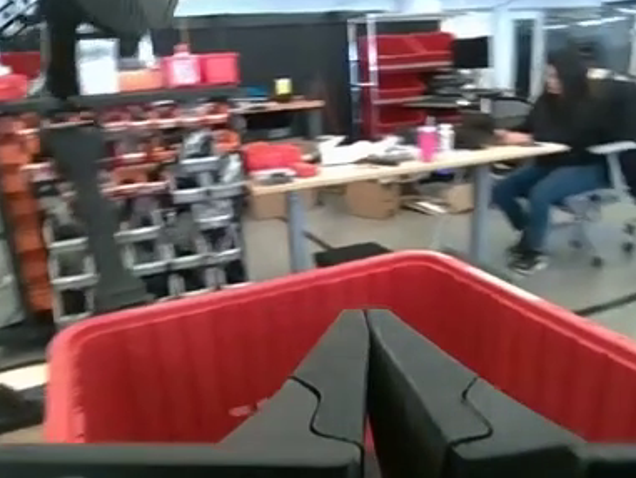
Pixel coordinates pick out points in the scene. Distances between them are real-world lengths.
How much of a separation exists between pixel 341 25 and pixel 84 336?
4.902m

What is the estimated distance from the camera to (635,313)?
105.48 inches

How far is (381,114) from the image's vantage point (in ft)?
16.478

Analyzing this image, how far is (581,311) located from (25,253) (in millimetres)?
2713

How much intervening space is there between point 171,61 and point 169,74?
0.176ft

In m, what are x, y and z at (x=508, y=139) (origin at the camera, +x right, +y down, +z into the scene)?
(1.085, -0.568, 3.091)

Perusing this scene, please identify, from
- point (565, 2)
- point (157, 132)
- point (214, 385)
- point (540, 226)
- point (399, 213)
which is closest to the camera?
point (214, 385)

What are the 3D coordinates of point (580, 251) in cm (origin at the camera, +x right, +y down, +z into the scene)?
(169.0, 8.0, 349.3)

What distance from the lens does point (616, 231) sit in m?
3.755

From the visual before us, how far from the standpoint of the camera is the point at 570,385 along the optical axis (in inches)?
18.54

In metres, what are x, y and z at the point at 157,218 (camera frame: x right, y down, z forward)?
(-0.692, -0.090, 2.314)

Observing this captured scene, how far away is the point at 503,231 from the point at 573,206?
63.7 centimetres

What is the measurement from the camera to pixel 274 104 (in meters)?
4.576

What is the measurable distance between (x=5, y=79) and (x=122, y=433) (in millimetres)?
2212

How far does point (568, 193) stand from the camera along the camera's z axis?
123.45 inches

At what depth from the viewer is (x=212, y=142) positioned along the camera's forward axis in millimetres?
2305

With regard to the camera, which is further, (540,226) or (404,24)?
(404,24)

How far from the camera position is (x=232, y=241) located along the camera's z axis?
2429mm

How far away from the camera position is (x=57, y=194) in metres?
2.249

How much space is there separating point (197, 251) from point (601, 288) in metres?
2.181

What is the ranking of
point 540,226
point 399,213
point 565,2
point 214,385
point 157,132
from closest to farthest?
point 214,385, point 157,132, point 540,226, point 399,213, point 565,2

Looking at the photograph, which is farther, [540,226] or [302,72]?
[302,72]
